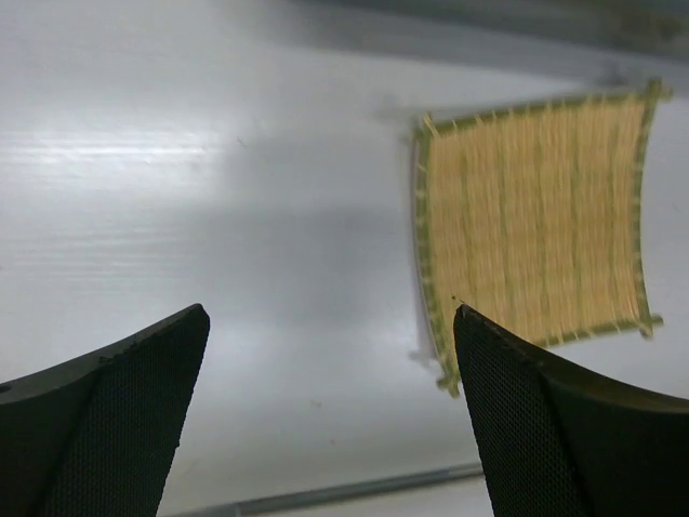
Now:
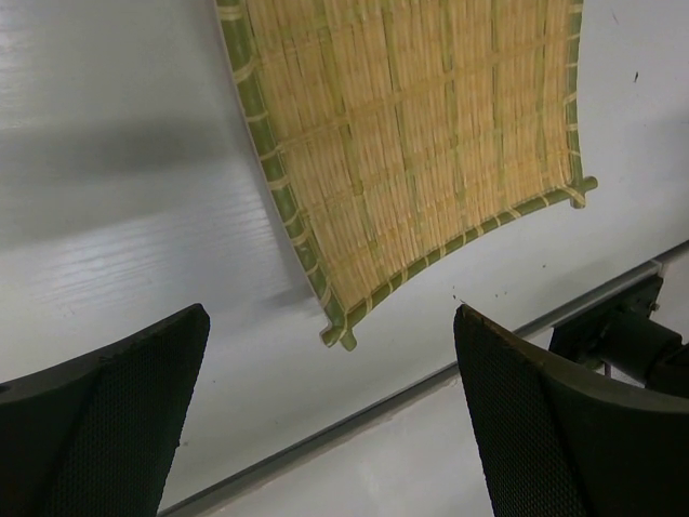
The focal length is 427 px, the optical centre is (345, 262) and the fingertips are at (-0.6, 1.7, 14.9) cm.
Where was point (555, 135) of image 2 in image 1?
[624, 281]
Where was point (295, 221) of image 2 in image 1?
[432, 304]
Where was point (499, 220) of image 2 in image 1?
[577, 335]
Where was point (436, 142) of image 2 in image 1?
[529, 272]
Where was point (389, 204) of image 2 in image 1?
[493, 307]
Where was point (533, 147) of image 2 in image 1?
[606, 287]
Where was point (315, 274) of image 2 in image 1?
[439, 339]
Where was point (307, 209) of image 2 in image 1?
[441, 299]
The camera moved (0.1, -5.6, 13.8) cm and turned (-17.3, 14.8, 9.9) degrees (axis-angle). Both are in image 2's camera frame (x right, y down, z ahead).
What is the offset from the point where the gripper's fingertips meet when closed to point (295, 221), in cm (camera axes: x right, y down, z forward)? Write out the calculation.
Same point in image 1: (432, 304)
Lens distortion: small
With the camera's turn undone = (432, 304) rotated by (17.3, -14.8, -9.9) degrees = (315, 168)
Parallax in y = 168 − 221 = -53 px
Pixels from centre = 168 − 262 = -94 px
Depth = (focal length × move down − pixels from centre × move ahead) ÷ parallax = (427 × (-5.6) − (-94) × 13.8) ÷ (-53) = (-2391.2 − (-1297.2)) ÷ (-53) = -1094 ÷ (-53) = 20.6 cm
Right of the camera = (x − centre x) × depth ÷ focal length = (295 − 345) × 20.6 ÷ 427 = -2.4 cm
Down from the camera = (y − centre y) × depth ÷ focal length = (221 − 262) × 20.6 ÷ 427 = -2.0 cm
Offset = (right, down, depth) − fingertips = (-2.4, -2.0, 20.6) − (-0.6, 1.7, 14.9) = (-1.8, -3.7, 5.7) cm
Between the fingers? no
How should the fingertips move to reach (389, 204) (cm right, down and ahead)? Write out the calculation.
Same point in image 1: (493, 307)
Lens distortion: small
With the camera's turn undone = (493, 307) rotated by (17.3, -14.8, -9.9) degrees = (373, 162)
Parallax in y = 162 − 204 = -42 px
Pixels from centre = 162 − 262 = -100 px
Depth = (focal length × move down − pixels from centre × move ahead) ÷ parallax = (427 × (-5.6) − (-100) × 13.8) ÷ (-42) = (-2391.2 − (-1380)) ÷ (-42) = -1011.2 ÷ (-42) = 24.1 cm
Right of the camera = (x − centre x) × depth ÷ focal length = (389 − 345) × 24.1 ÷ 427 = 2.5 cm
Down from the camera = (y − centre y) × depth ÷ focal length = (204 − 262) × 24.1 ÷ 427 = -3.3 cm
Offset = (right, down, depth) − fingertips = (2.5, -3.3, 24.1) − (-0.6, 1.7, 14.9) = (3.1, -5.0, 9.2) cm
Between the fingers? no
